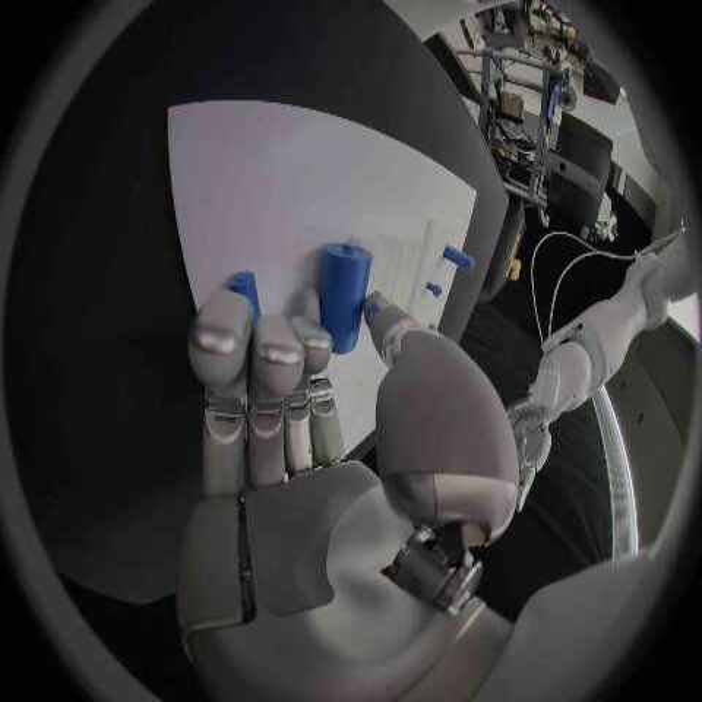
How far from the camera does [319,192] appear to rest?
10.4 centimetres

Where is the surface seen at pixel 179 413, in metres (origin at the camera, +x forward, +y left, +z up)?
(0.106, 0.116, -0.036)

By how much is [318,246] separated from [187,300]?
84 mm

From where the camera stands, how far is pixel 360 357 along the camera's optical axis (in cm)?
22.5

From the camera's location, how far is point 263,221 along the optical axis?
0.092 metres

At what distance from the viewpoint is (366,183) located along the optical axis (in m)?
0.121

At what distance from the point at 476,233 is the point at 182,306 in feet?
1.521

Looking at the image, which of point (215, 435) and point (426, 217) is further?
point (426, 217)

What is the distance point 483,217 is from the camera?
32.0cm

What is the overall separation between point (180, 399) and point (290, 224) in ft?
0.383

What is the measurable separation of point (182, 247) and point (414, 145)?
0.182m

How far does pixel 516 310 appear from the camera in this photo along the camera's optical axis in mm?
2029

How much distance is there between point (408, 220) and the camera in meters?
0.167

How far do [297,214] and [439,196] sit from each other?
0.565 ft

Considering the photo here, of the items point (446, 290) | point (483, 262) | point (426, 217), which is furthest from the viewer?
point (483, 262)

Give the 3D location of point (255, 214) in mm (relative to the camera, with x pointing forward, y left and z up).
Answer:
(88, 47, 57)

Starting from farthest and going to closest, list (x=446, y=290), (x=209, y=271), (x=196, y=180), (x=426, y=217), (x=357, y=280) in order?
(x=446, y=290), (x=426, y=217), (x=357, y=280), (x=209, y=271), (x=196, y=180)

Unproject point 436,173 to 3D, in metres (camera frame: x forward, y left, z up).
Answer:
(0.161, -0.096, 0.148)

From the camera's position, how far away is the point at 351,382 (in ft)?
0.787

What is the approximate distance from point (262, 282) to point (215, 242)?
0.035 m

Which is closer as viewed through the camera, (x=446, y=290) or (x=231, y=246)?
(x=231, y=246)

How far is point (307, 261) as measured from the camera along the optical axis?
123mm

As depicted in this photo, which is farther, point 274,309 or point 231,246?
point 274,309
